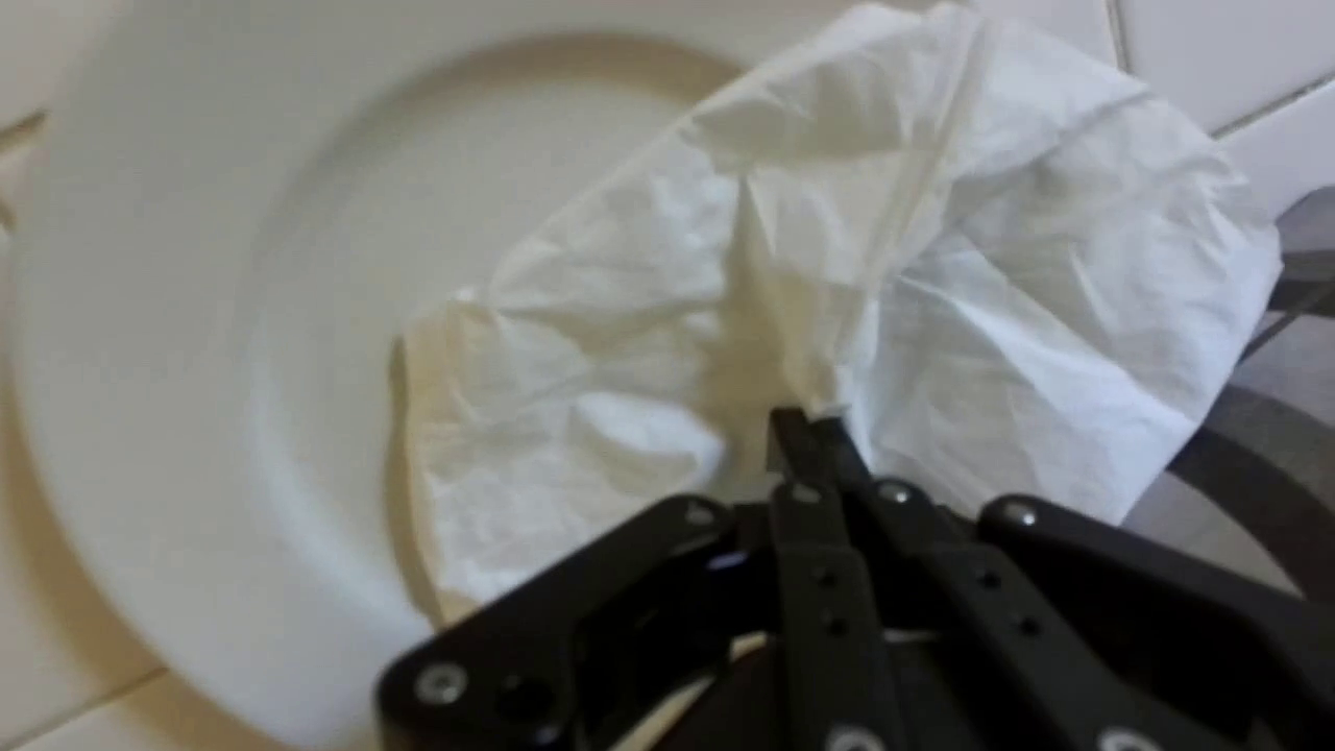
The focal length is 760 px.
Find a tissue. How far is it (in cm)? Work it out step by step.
Pixel: (604, 301)
Endpoints: (407, 352), (1270, 222)
Span in the image = √((1270 - 407)² + (352 - 222)²) = 873 px
Real span ≈ 18.9 cm
Distance from the camera = focal length · real span / span in the image = 760 · 18.9 / 873 = 16.5 cm
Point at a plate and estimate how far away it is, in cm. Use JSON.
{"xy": [135, 344], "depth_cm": 15.2}
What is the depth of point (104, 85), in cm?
13.9
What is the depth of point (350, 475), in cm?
17.2
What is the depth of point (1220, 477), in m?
0.149
